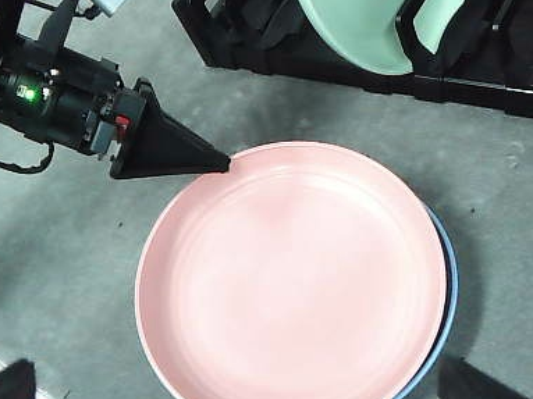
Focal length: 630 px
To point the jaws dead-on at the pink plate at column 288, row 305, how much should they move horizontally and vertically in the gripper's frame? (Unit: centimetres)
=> The sideways and vertical offset from the gripper's axis to the pink plate at column 288, row 305 is 4 cm to the right and 14 cm down.
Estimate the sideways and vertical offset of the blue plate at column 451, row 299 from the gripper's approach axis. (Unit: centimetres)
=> In the end effector's frame, pointing the fingers straight at the blue plate at column 451, row 299 calls for a shift of 13 cm to the right and 11 cm down.
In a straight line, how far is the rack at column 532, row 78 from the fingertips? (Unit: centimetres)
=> The gap is 40 cm.
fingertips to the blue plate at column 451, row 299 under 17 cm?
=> No.
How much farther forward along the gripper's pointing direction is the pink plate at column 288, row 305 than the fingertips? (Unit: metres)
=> Around 0.28 m forward.
